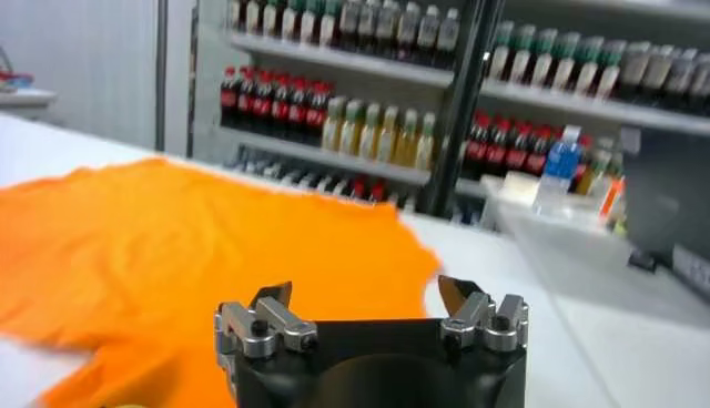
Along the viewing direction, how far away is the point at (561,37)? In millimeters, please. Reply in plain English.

In camera coordinates, the point at (561,37) has a depth of 1166 millimeters.

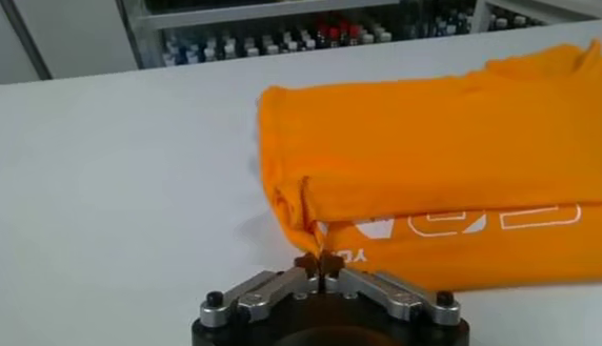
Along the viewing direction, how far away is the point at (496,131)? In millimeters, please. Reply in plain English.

In camera coordinates, the point at (496,131) has a depth of 358 millimeters.

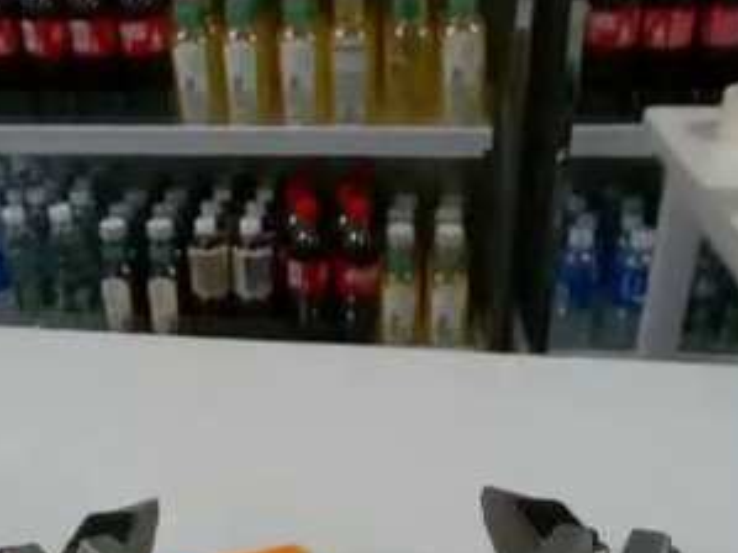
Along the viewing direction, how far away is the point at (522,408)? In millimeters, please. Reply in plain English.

In camera coordinates, the point at (522,408) has a depth of 392 millimeters.

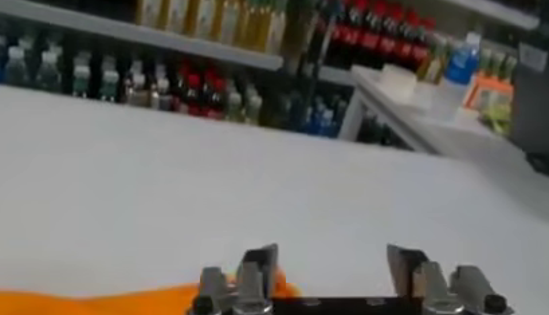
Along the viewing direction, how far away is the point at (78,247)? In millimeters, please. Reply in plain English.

In camera coordinates, the point at (78,247) has a depth of 349 millimeters.

